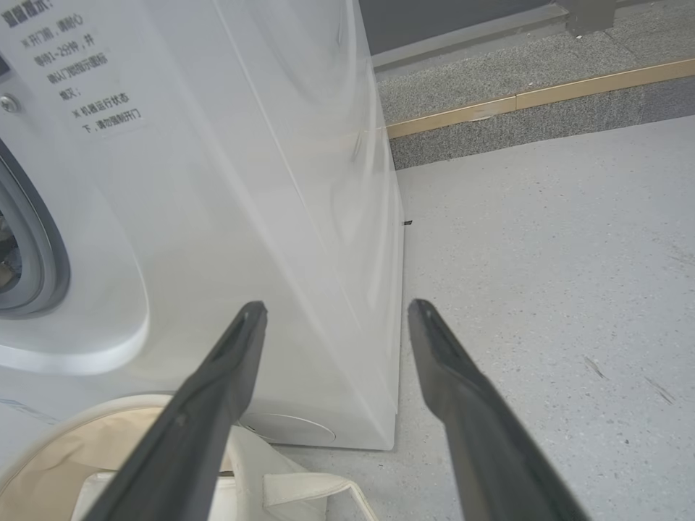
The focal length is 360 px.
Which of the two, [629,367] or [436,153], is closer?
[629,367]

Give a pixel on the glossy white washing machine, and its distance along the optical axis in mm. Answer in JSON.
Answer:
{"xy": [281, 180], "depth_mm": 193}

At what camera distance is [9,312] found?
0.322m

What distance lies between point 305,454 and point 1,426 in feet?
2.252

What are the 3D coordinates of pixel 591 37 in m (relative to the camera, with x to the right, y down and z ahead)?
(0.566, -0.518, 0.816)

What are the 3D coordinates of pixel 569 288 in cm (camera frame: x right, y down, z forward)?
(33.5, 4.3, 54.6)

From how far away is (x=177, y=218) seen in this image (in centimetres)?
17.4

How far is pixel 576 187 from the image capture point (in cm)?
68.7

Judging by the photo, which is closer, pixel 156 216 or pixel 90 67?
pixel 90 67

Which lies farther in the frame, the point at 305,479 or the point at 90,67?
the point at 305,479

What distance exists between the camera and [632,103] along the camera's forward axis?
0.727m

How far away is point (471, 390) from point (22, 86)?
216 mm

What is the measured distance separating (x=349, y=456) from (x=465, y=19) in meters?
1.043

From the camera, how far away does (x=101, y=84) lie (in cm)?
12.8

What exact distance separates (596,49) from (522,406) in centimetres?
78.9

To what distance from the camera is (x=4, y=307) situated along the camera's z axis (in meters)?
0.319

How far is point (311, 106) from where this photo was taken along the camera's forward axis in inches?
9.88

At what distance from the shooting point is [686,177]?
0.633 metres
